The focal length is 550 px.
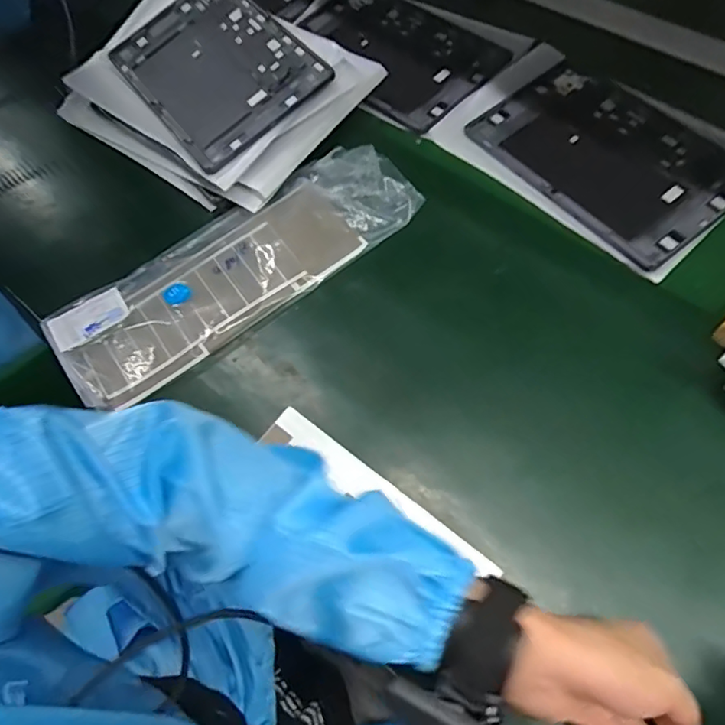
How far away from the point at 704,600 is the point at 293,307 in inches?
16.01

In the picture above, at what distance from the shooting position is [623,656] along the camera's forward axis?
11.37 inches

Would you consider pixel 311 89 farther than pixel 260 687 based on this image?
Yes

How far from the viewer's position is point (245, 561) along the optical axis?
12.23 inches

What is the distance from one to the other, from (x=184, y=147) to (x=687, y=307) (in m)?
0.522

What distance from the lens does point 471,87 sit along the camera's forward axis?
632mm

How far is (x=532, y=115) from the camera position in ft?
1.979

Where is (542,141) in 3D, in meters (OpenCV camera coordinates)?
(0.192, -0.237, 0.590)

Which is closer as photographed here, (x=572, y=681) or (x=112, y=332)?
(x=572, y=681)

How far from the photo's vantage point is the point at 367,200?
57.2 centimetres

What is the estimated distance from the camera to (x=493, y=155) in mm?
598

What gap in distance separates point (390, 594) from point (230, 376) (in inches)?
11.00

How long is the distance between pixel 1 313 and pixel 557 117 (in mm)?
708

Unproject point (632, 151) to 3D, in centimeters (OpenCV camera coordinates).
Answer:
(28.0, -21.9, 57.3)

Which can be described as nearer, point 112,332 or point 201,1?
point 112,332

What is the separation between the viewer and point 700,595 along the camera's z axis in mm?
397

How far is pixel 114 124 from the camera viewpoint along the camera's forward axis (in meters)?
0.656

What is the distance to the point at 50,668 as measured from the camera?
0.309 metres

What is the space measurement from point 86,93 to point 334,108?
33.6 cm

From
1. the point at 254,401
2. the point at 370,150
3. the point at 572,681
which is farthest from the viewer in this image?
the point at 370,150

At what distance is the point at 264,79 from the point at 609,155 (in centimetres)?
37.5

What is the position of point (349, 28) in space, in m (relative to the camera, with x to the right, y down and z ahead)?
(-0.016, -0.422, 0.698)

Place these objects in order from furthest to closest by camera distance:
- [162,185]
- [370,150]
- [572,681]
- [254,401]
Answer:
[162,185] > [370,150] > [254,401] > [572,681]
